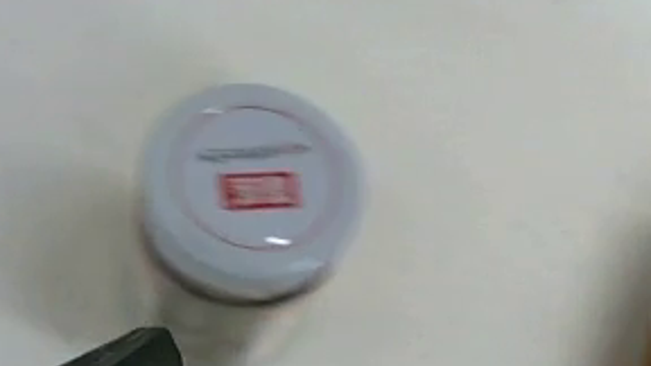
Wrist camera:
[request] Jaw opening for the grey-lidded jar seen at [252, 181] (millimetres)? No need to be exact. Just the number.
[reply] 57
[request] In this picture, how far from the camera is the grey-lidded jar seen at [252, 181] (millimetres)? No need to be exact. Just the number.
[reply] 241
